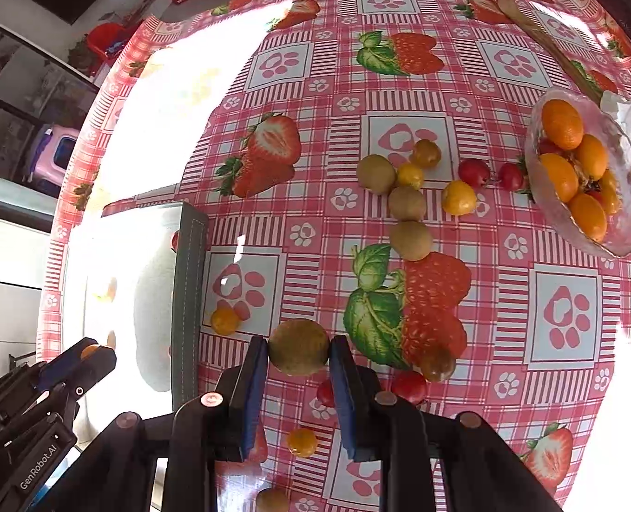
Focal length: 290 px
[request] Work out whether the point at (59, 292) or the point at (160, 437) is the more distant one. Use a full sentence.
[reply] As for the point at (59, 292) and the point at (160, 437), the farther away is the point at (59, 292).
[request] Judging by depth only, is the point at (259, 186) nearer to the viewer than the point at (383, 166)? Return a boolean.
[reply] false
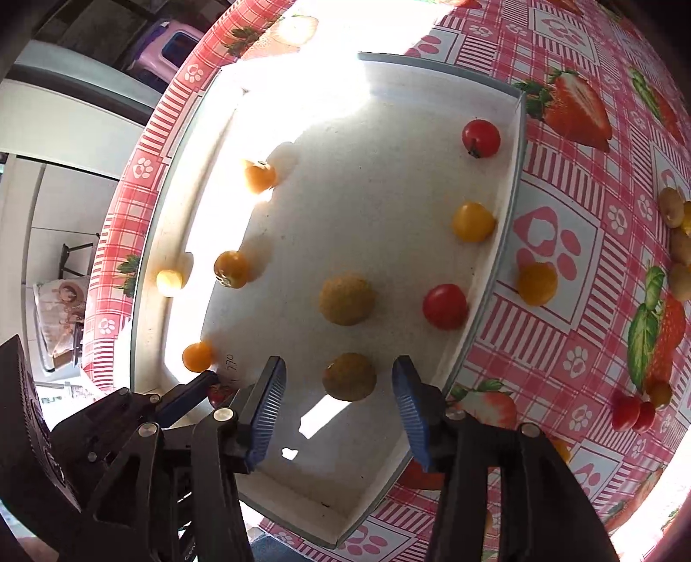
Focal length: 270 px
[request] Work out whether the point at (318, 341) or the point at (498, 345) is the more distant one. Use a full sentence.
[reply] As for the point at (318, 341) and the point at (498, 345), the farther away is the point at (318, 341).
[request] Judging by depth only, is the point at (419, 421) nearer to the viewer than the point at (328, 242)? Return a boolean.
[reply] true
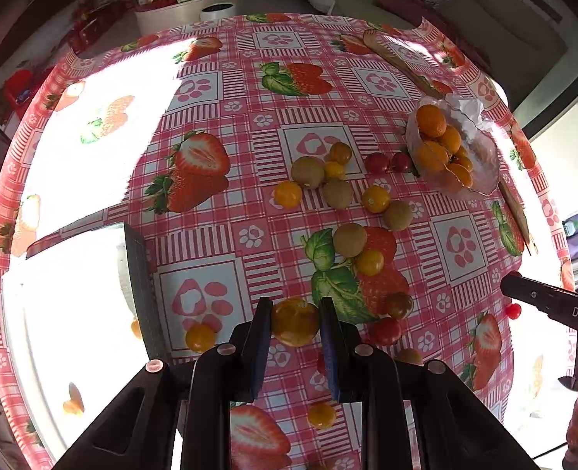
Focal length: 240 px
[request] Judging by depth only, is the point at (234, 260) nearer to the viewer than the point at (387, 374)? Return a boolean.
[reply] false
